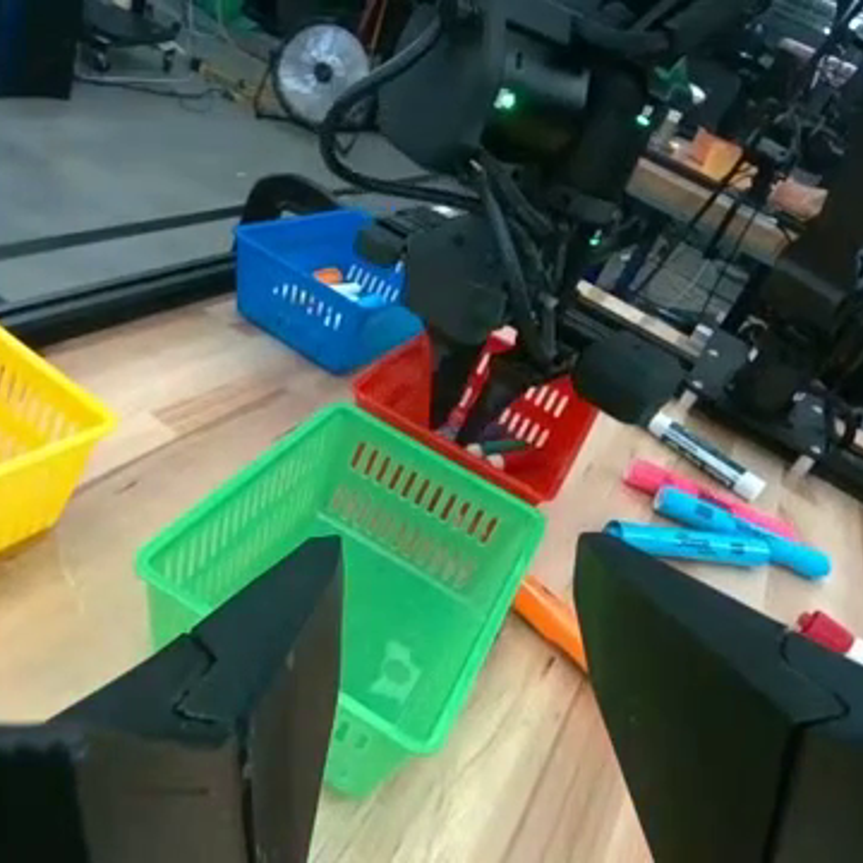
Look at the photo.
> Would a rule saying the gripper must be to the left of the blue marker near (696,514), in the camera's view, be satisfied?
Yes
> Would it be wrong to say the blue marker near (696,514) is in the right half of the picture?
No
